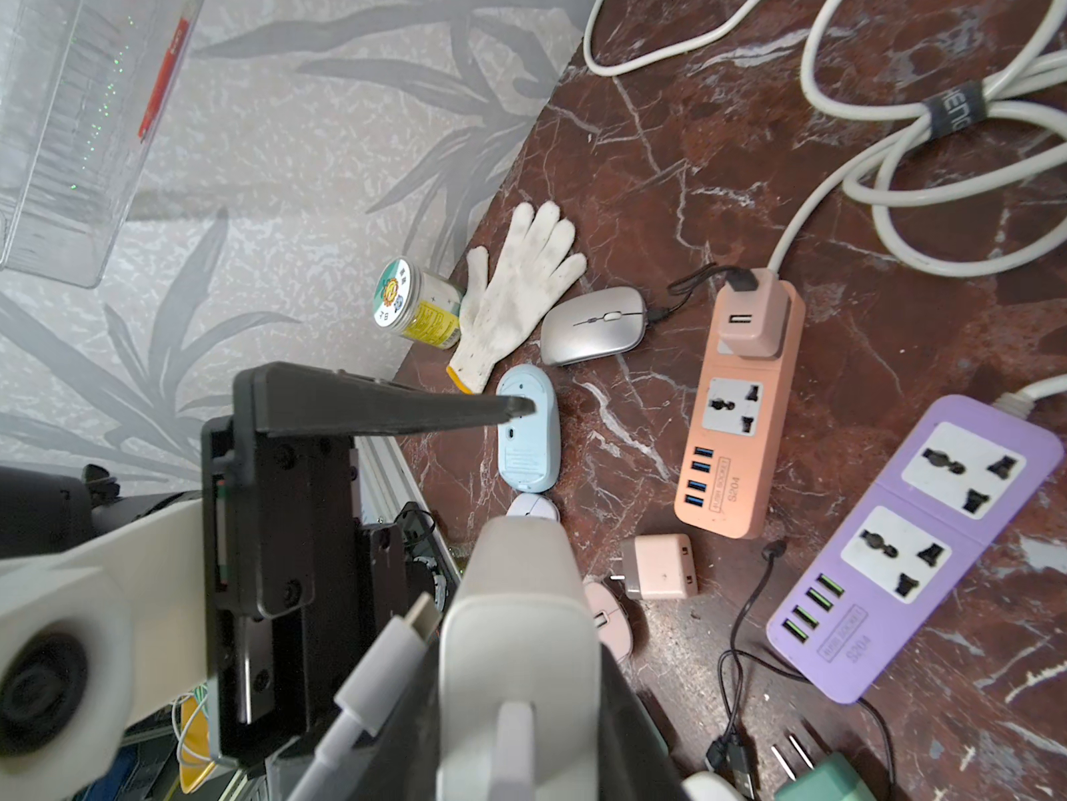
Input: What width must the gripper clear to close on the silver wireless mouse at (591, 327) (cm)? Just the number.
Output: 5.7
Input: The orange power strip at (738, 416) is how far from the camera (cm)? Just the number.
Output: 29.6
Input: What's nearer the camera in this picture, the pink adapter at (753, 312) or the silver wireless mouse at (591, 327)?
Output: pink adapter
